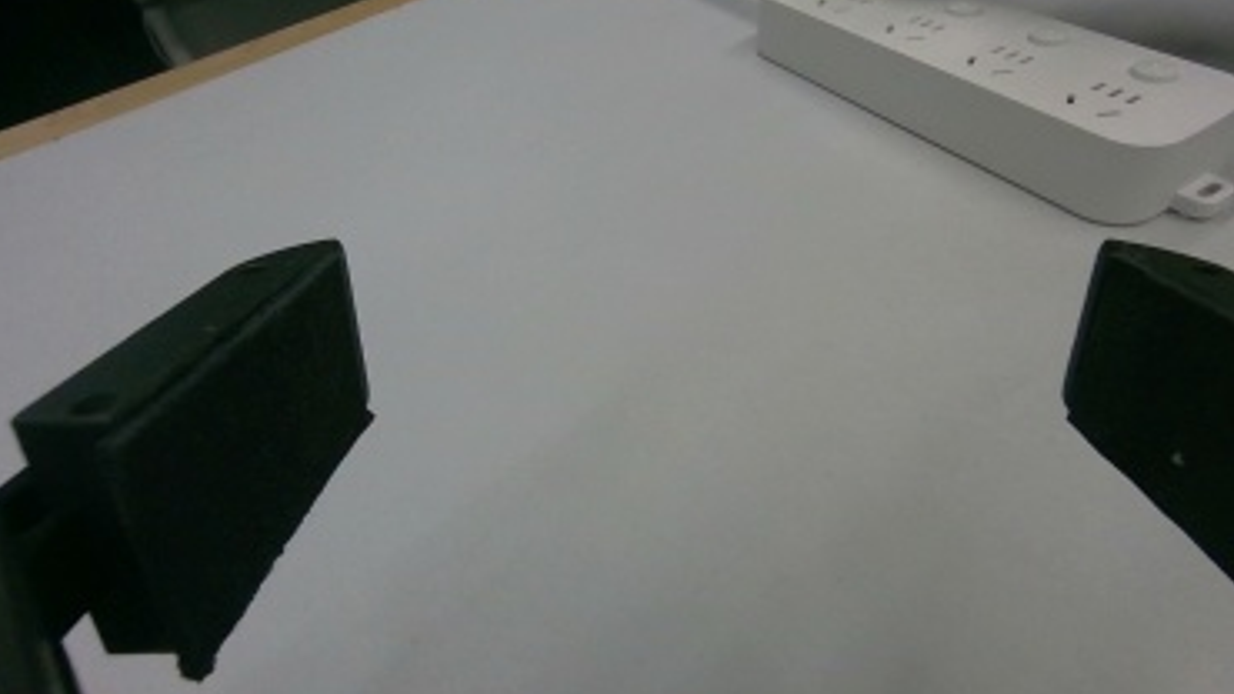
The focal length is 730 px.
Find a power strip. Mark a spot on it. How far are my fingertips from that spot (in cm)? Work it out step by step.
Where the fingertips would meet: pixel (696, 266), depth: about 10.8 cm
Power strip: pixel (1008, 81), depth: about 26.1 cm
Forward = object depth - fingertip depth = 26.1 - 10.8 = 15.3 cm
Right of the fingertips: about 12.0 cm
Down from the fingertips: about -7.4 cm
Straight-line distance = sqrt(forward^2 + right^2 + down^2) = sqrt(15.3^2 + 12.0^2 + (-7.4)^2) = 20.8 cm
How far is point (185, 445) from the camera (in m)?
0.061
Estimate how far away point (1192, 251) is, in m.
0.232
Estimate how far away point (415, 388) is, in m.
0.222
